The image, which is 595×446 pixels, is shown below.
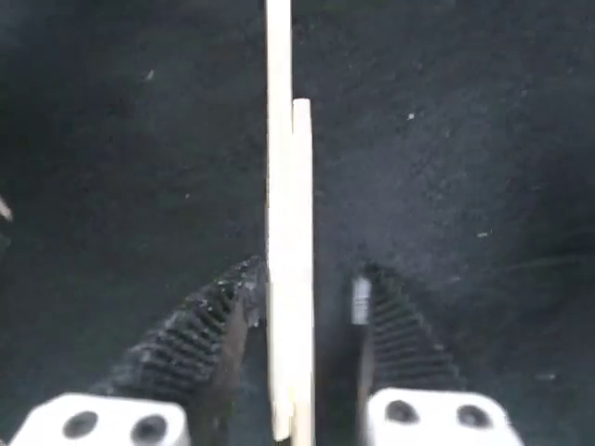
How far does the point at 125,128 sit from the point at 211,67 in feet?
0.092

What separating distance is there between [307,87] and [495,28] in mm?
48

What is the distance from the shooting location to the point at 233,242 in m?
0.117

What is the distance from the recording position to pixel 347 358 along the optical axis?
4.84 inches

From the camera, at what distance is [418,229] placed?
115 mm

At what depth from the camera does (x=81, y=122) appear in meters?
0.112

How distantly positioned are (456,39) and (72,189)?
0.351ft

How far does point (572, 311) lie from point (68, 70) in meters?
0.151

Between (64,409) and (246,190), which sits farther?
(246,190)

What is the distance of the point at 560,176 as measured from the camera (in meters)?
0.110

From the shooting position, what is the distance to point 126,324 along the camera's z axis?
0.125 m

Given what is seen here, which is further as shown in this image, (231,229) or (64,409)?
(231,229)

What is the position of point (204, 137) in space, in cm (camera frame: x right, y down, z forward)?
(-2.3, -2.1, 11.1)

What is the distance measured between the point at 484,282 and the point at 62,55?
12.7 cm

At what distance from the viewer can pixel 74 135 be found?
0.113m

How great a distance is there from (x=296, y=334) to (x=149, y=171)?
61mm

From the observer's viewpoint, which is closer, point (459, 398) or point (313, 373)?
point (459, 398)

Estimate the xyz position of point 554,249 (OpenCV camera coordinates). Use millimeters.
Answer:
(71, 9, 115)

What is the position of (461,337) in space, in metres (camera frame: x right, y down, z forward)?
(0.049, 0.035, 0.122)

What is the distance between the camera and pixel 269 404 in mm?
128

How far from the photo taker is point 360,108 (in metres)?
0.108
